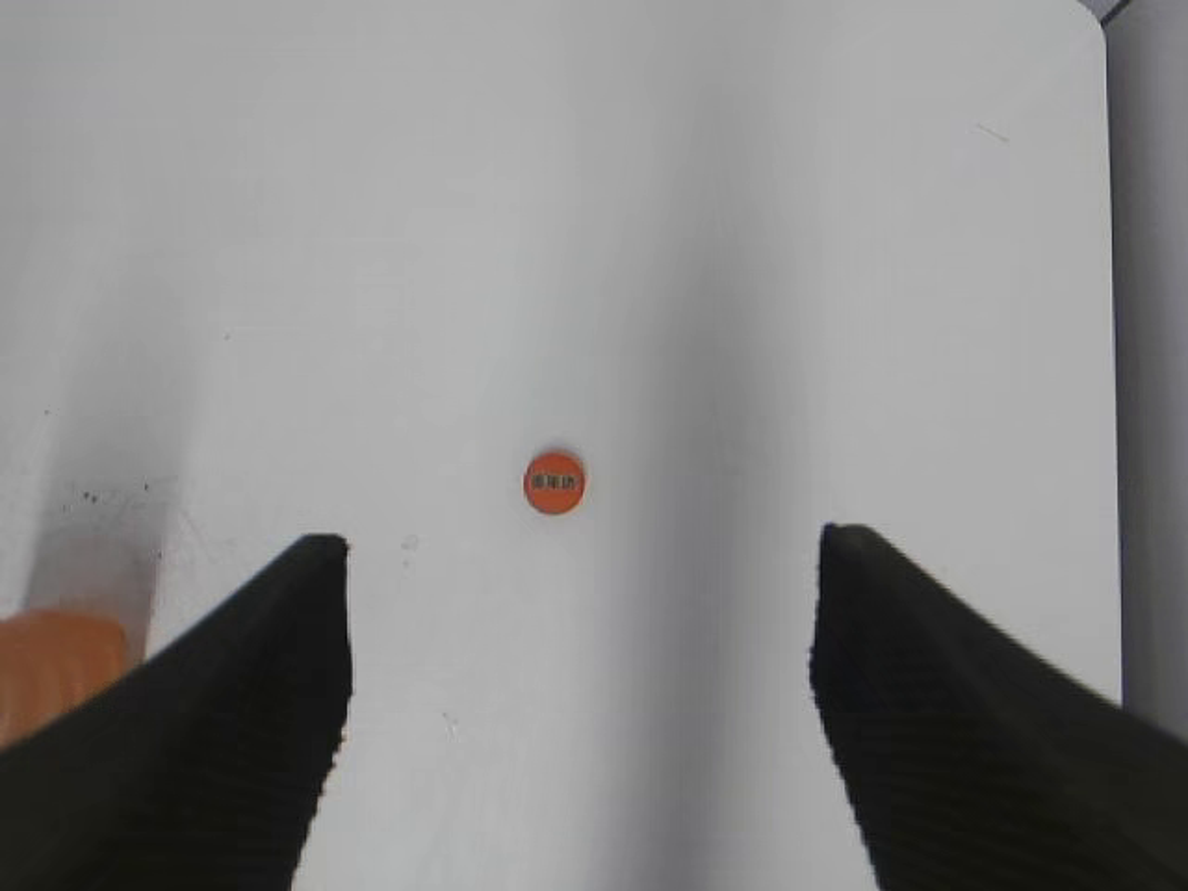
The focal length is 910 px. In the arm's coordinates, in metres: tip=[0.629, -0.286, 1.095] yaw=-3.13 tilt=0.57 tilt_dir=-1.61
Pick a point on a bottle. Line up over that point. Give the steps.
Bottle: at (58, 648)
Going straight down, the gripper lands at: (555, 556)
Offset right in the picture: about -0.201 m
Offset up in the picture: about -0.035 m
Picture right, in the arm's axes = (cos(yaw), sin(yaw)) = (cos(-3.13), sin(-3.13)) = (-1.000, -0.012)
Picture up, in the arm's axes = (-sin(yaw), cos(yaw)) = (0.012, -1.000)
Move = offset right * picture right + offset up * picture up = -0.201 * (-1.000, -0.012) + (-0.035) * (0.012, -1.000) = (0.201, 0.037) m
Target = tip + move = (0.629, -0.286) + (0.201, 0.037) = (0.830, -0.249) m
Length of the move = sqrt(0.201^2 + 0.037^2) = 0.204 m
Lined up already (within 0.02 m)? 0.204 >= 0.02, so no
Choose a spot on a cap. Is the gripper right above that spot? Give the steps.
Cap: at (554, 485)
Going straight down, the gripper lands at: (555, 556)
Offset right in the picture: about -0.001 m
Offset up in the picture: about 0.033 m
Picture right, in the arm's axes = (cos(yaw), sin(yaw)) = (cos(-3.13), sin(-3.13)) = (-1.000, -0.012)
Picture up, in the arm's axes = (-sin(yaw), cos(yaw)) = (0.012, -1.000)
Move = offset right * picture right + offset up * picture up = -0.001 * (-1.000, -0.012) + 0.033 * (0.012, -1.000) = (0.001, -0.033) m
Target = tip + move = (0.629, -0.286) + (0.001, -0.033) = (0.630, -0.319) m
Length of the move = sqrt(0.001^2 + (-0.033)^2) = 0.033 m
Lined up (within 0.02 m)? 0.033 >= 0.02, so no
